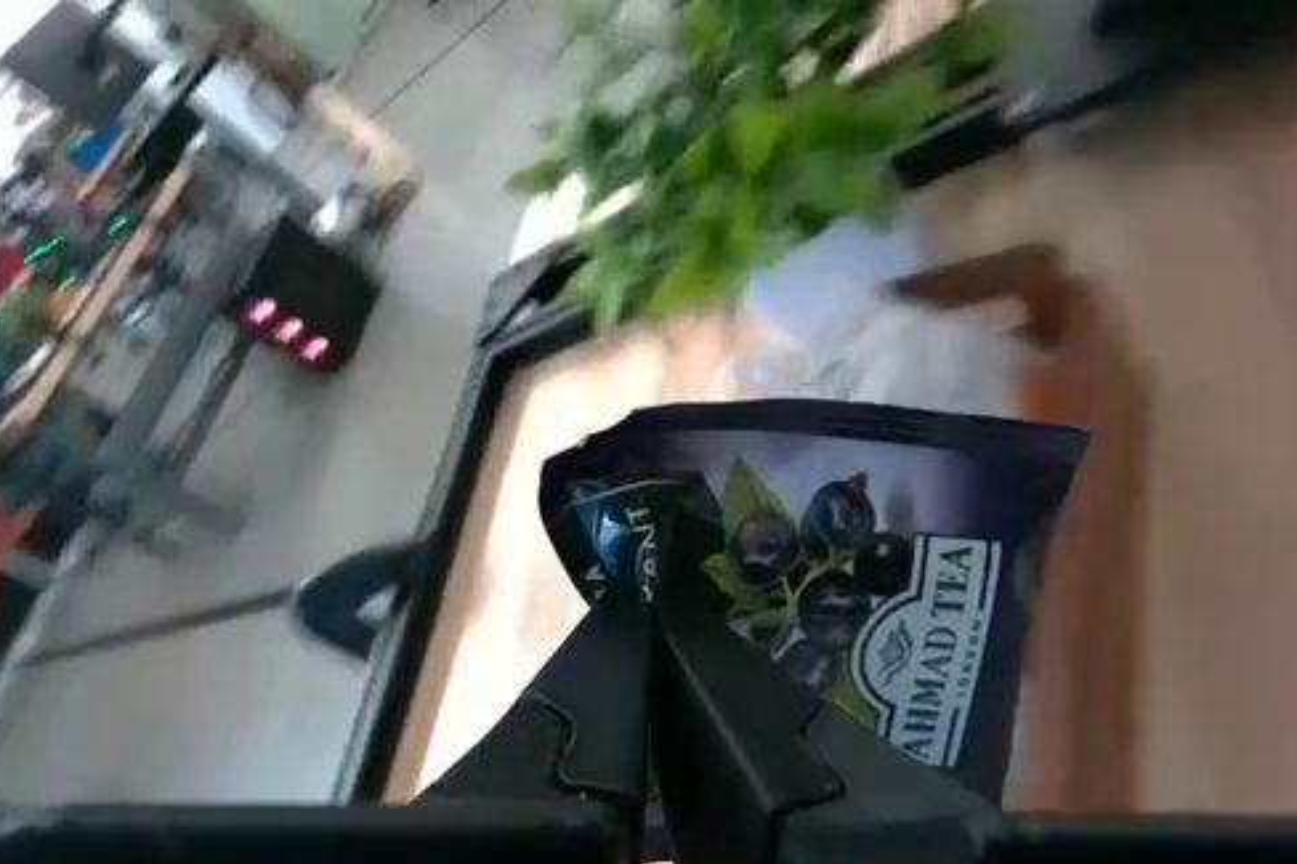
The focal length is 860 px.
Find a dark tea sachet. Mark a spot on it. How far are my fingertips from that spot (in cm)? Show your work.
Where the fingertips would meet: pixel (663, 637), depth ~ 11.0 cm
Dark tea sachet: pixel (846, 519), depth ~ 11.2 cm
Ahead = object depth - fingertip depth = 11.2 - 11.0 = 0.2 cm
Right of the fingertips ~ 2.4 cm
Down from the fingertips ~ -1.5 cm
Total distance = sqrt(ahead**2 + right**2 + down**2) = sqrt(0.2**2 + 2.4**2 + (-1.5)**2) = 2.8 cm
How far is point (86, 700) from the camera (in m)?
3.419
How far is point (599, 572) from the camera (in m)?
0.109
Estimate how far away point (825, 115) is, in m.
0.241
